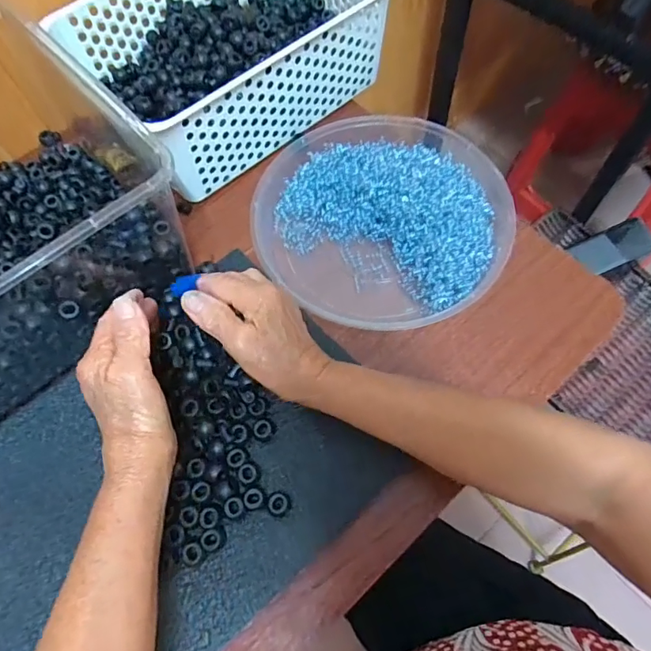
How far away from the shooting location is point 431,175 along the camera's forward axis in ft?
1.461

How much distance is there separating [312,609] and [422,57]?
0.955m

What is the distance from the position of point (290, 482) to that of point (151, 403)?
12.5 centimetres

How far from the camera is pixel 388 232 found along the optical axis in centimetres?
44.0

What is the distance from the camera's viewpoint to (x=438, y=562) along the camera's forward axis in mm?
471

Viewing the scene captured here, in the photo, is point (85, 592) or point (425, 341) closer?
point (85, 592)

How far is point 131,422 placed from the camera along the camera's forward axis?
293 mm

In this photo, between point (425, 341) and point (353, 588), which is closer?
point (353, 588)

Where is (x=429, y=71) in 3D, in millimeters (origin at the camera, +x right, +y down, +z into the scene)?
(207, -504, 933)

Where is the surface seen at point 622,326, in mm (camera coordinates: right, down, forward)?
(404, 1, 637)

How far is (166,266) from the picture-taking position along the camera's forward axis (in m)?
0.422

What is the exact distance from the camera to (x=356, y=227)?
453mm

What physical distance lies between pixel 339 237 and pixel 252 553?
0.934 feet

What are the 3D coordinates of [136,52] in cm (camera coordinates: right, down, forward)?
(-20.8, -30.1, 52.0)

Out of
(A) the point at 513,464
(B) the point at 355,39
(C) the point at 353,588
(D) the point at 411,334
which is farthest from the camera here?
(B) the point at 355,39

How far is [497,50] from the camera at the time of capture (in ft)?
3.573

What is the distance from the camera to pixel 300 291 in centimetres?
44.0

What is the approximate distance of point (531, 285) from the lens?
0.423 m

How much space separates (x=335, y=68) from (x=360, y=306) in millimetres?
252

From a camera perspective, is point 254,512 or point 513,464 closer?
point 513,464

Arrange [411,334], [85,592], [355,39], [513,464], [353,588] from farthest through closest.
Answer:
[355,39] → [411,334] → [353,588] → [513,464] → [85,592]

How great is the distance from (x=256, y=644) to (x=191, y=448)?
14.3cm

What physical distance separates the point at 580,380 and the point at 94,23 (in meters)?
0.694
